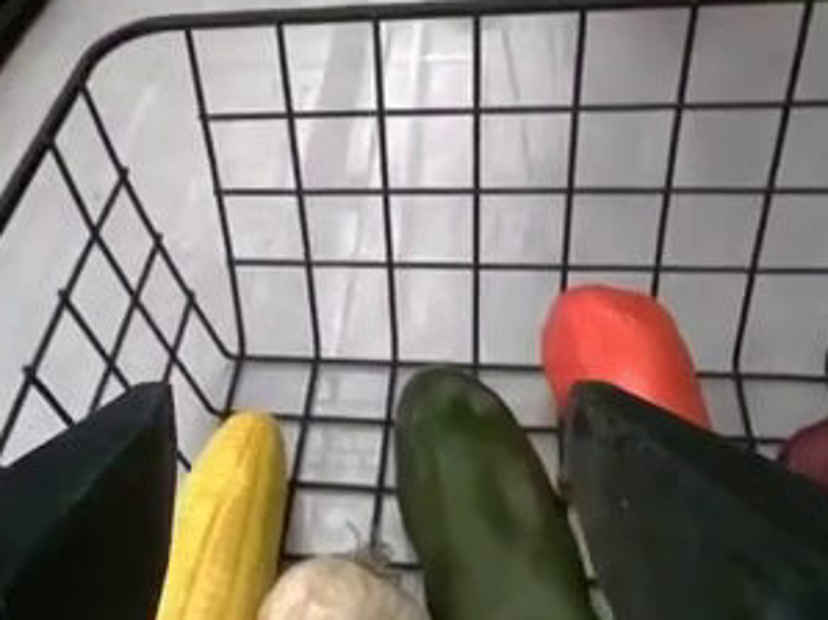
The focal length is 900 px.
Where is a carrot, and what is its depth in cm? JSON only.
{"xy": [616, 344], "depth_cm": 26.5}
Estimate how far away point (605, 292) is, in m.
0.280
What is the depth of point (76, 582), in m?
0.070
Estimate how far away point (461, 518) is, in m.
0.242
